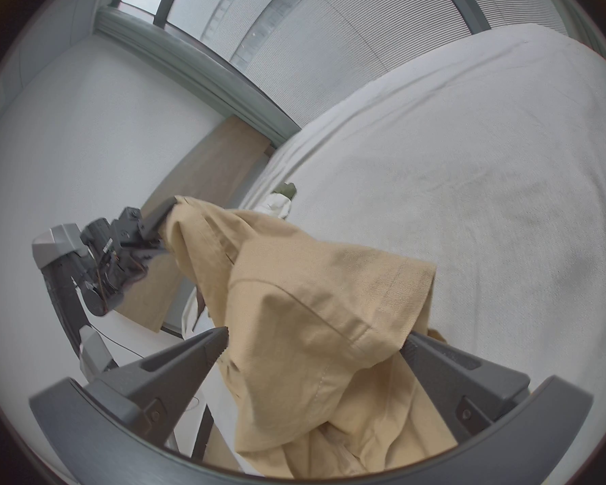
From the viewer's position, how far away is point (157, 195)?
78.8 cm

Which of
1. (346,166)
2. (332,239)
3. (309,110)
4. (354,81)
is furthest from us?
(309,110)

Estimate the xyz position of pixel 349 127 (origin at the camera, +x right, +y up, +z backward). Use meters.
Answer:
(0.143, 0.356, -0.473)

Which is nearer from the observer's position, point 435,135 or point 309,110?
point 435,135

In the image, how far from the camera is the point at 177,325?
2.543 ft

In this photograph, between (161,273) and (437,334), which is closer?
(437,334)

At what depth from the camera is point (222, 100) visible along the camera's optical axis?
103.1 cm

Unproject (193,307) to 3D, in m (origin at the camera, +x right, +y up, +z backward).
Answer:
(-0.473, -0.281, -0.663)

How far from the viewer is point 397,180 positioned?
0.229 m

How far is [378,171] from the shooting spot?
0.273m

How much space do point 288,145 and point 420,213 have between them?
3.639ft

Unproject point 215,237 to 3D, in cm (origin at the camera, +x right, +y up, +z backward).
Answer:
(-8.7, 0.4, -16.3)

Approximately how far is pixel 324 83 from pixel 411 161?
3.707 ft

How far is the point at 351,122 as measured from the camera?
19.13 inches

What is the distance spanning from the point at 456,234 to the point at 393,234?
0.072m

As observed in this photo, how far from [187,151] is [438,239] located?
1366mm

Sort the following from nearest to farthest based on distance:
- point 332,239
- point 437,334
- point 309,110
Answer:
1. point 437,334
2. point 332,239
3. point 309,110

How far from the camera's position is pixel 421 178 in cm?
19.7

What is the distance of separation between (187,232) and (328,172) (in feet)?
1.146

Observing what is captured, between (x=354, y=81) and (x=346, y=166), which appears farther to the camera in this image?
(x=354, y=81)

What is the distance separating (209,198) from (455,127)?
1.120 metres

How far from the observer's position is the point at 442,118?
8.23 inches

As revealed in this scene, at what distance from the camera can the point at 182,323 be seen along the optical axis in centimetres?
67.9
